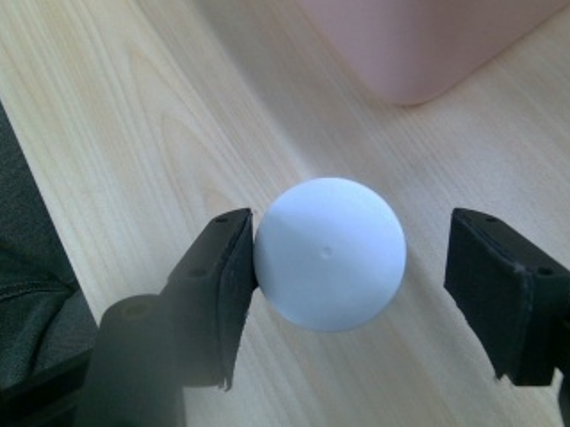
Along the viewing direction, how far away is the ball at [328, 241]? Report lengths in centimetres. 8.9cm.
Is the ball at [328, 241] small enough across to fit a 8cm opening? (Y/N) Y.
